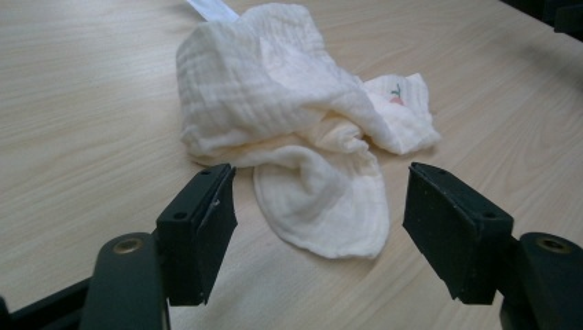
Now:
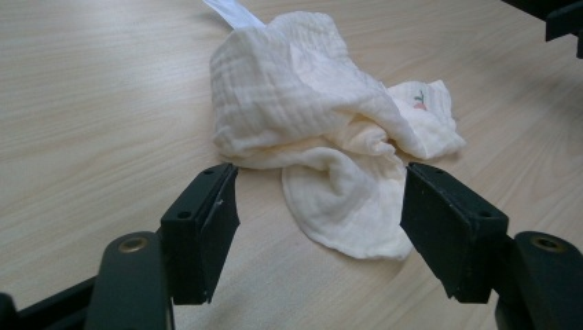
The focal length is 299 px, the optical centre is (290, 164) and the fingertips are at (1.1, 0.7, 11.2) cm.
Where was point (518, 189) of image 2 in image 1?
[492, 182]
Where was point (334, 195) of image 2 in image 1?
[305, 194]
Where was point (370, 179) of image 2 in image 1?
[343, 177]
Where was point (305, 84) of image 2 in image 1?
[274, 81]
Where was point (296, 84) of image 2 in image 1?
[263, 81]
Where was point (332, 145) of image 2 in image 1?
[304, 142]
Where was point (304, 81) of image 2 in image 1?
[273, 78]
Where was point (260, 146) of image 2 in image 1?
[228, 145]
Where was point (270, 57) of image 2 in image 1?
[236, 52]
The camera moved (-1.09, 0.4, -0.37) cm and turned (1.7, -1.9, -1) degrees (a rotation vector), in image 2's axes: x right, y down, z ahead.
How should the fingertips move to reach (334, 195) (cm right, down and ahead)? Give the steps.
Same point in image 1: (305, 194)
Lens distortion: small
Without the rotation = (305, 194) rotated by (-1.7, 1.9, 1) degrees = (314, 203)
Disparity in x = 314 - 334 = -20 px
Pixels from centre = 314 - 290 = 24 px
Depth = (focal length × move right - pixels from centre × move ahead) / disparity = (299 × (-1.09) - 24 × (-0.37)) / (-20) = (-325.91 - (-8.88)) / (-20) = -317.03 / (-20) = 15.9 cm
Right of the camera = (x - centre x) × depth / focal length = (334 - 290) × 15.9 / 299 = 2.3 cm
Down from the camera = (y - centre y) × depth / focal length = (195 - 164) × 15.9 / 299 = 1.6 cm
From the fingertips = (right, down, depth) - fingertips = (2.3, 1.6, 15.9) - (1.1, 0.7, 11.2) = (1.2, 0.9, 4.7) cm
Between the fingers? no
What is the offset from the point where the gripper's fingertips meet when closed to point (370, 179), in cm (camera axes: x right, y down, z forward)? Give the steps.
Same point in image 1: (343, 177)
Lens distortion: small
Without the rotation = (343, 177) rotated by (-1.7, 1.9, 1) degrees = (353, 187)
Disparity in x = 353 - 370 = -17 px
Pixels from centre = 353 - 290 = 63 px
Depth = (focal length × move right - pixels from centre × move ahead) / disparity = (299 × (-1.09) - 63 × (-0.37)) / (-17) = (-325.91 - (-23.31)) / (-17) = -302.6 / (-17) = 17.8 cm
Right of the camera = (x - centre x) × depth / focal length = (370 - 290) × 17.8 / 299 = 4.8 cm
Down from the camera = (y - centre y) × depth / focal length = (179 - 164) × 17.8 / 299 = 0.9 cm
From the fingertips = (right, down, depth) - fingertips = (4.8, 0.9, 17.8) - (1.1, 0.7, 11.2) = (3.7, 0.2, 6.6) cm
Between the fingers? no
